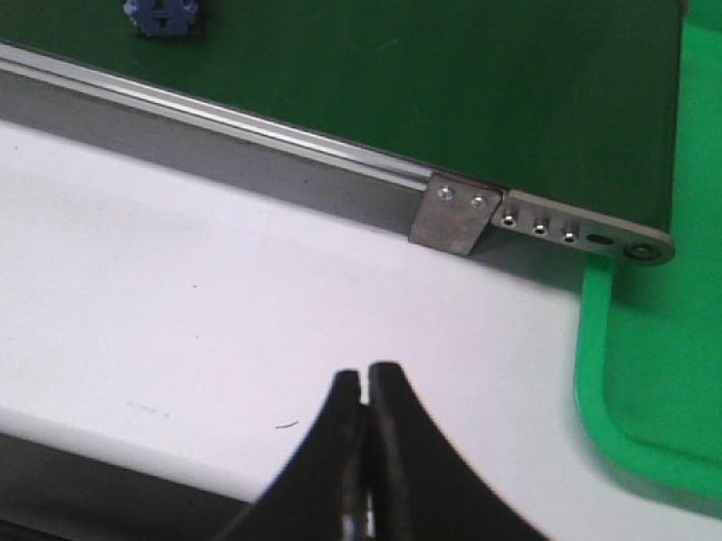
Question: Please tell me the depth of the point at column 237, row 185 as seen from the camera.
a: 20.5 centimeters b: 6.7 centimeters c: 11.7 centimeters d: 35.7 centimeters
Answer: d

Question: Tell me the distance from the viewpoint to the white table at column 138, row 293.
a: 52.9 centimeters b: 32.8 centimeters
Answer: b

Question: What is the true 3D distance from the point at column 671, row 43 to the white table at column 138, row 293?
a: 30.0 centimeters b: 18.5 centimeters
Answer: a

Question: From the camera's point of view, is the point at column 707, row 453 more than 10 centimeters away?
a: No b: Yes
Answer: b

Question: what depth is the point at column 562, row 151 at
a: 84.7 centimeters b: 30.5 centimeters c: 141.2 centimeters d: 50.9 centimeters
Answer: b

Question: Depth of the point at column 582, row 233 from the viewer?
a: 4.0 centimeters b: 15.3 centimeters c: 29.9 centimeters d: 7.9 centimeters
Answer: c

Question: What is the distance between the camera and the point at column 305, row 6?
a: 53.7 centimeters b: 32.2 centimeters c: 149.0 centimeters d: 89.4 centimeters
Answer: b

